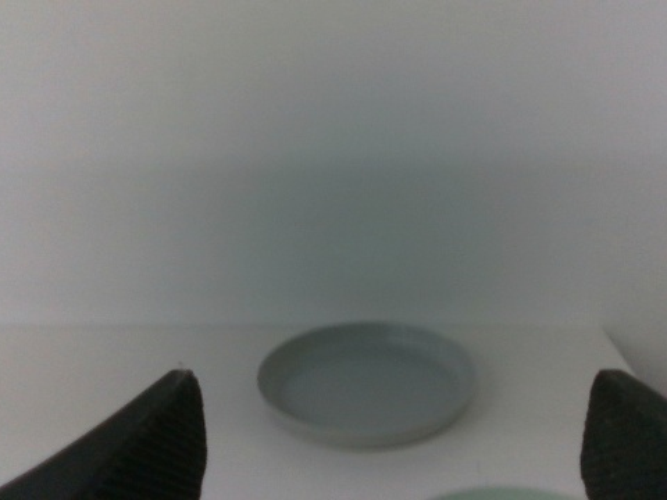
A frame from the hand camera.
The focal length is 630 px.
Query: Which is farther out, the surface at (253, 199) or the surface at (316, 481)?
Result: My answer is the surface at (253, 199).
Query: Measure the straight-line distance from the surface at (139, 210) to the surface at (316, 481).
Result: Estimated: 346 millimetres.
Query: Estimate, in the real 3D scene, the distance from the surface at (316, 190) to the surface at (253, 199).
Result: Somewhere around 64 millimetres.
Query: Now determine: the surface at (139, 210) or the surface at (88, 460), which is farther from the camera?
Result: That's the surface at (139, 210).
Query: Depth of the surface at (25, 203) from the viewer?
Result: Estimated at 654 millimetres.
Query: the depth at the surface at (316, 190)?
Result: I'd say 634 millimetres.
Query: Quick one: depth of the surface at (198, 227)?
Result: Around 649 millimetres.
